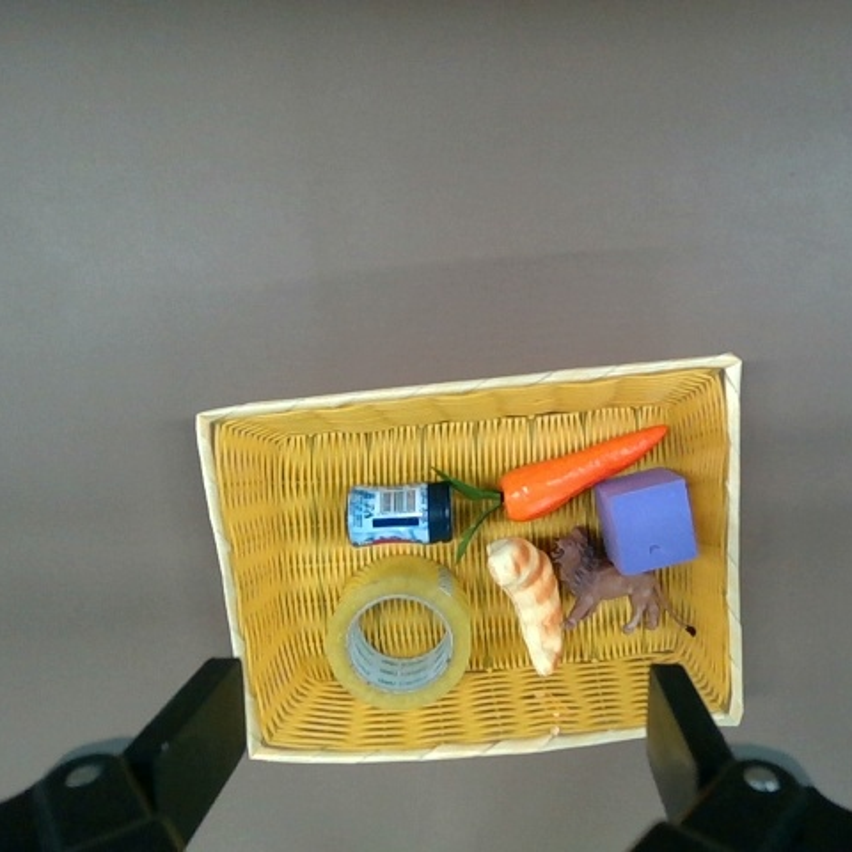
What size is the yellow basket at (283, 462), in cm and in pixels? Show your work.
True span ~ 38.1 cm
Opposite edges: (223, 595), (737, 541)
Span in the image = sqrt((737 - 223)**2 + (595 - 541)**2) = 517 px
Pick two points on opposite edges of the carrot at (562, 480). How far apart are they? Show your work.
True span ~ 11.7 cm
Opposite edges: (502, 501), (645, 453)
Span in the image = sqrt((645 - 502)**2 + (501 - 453)**2) = 151 px
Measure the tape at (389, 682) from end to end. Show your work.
True span ~ 11.9 cm
Opposite edges: (397, 556), (397, 709)
Span in the image = 709 - 556 = 153 px
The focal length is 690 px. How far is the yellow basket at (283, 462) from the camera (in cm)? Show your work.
Depth = focal length * true span / span in the image = 690 * 38.1 / 517 = 50.8 cm
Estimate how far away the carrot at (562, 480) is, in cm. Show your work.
Depth = focal length * true span / span in the image = 690 * 11.7 / 151 = 53.5 cm
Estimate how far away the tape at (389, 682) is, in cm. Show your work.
Depth = focal length * true span / span in the image = 690 * 11.9 / 153 = 53.7 cm
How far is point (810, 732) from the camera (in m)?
0.599
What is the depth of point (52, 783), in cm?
10.3
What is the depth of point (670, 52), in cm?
50.8
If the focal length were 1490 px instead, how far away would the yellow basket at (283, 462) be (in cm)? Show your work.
Depth = focal length * true span / span in the image = 1490 * 38.1 / 517 = 109.8 cm
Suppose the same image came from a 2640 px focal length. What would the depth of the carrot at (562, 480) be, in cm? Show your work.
Depth = focal length * true span / span in the image = 2640 * 11.7 / 151 = 204.6 cm
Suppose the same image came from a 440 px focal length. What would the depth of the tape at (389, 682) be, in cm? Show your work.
Depth = focal length * true span / span in the image = 440 * 11.9 / 153 = 34.2 cm
